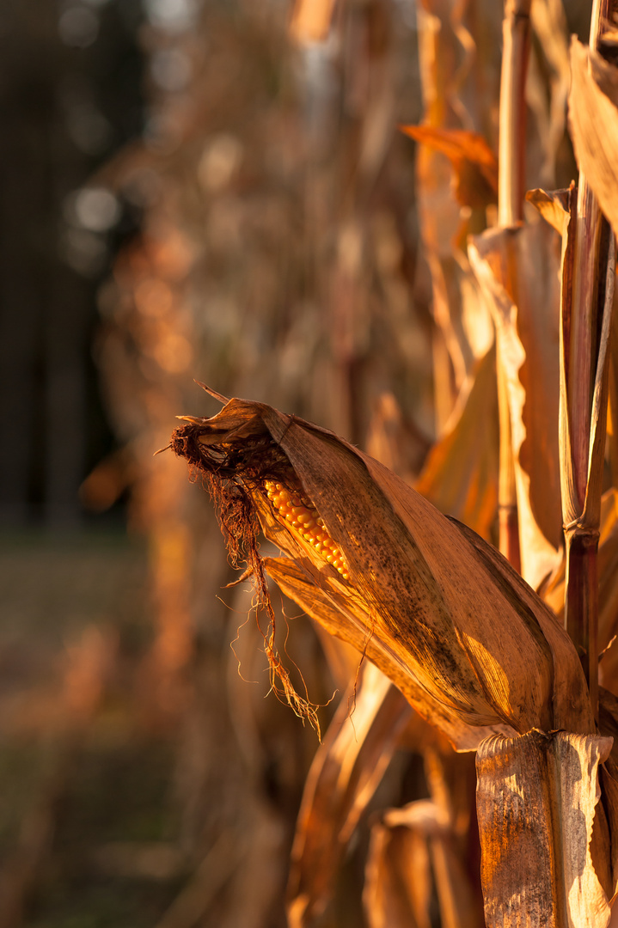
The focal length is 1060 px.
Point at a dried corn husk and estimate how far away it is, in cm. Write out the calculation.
Pixel: (394, 573)
Endpoints: (183, 418), (591, 729)
Size in the image = sqrt((591 - 183)^2 + (729 - 418)^2) = 513 px
True size ≈ 23.0 cm
Depth = focal length * true size / size in the image = 1060 * 23.0 / 513 = 47.5 cm
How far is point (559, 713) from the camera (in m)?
0.488
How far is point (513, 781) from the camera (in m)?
0.482
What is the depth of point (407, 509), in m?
0.469
